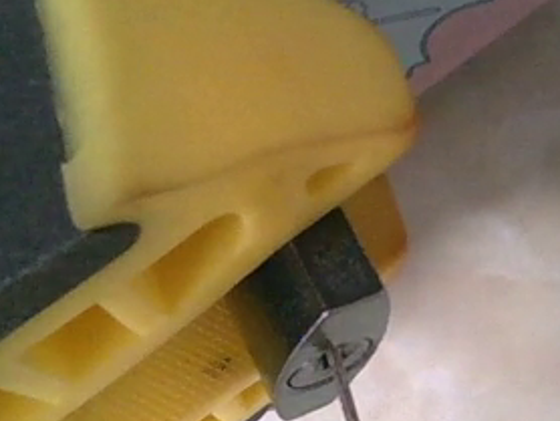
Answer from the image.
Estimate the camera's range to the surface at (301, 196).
8.0 cm.
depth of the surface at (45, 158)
6.9 cm.
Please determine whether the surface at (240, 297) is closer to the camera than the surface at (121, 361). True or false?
False.
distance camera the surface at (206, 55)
7.7 cm.
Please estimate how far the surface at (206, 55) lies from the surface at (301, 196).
1.6 cm.
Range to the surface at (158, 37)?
7.5 cm.
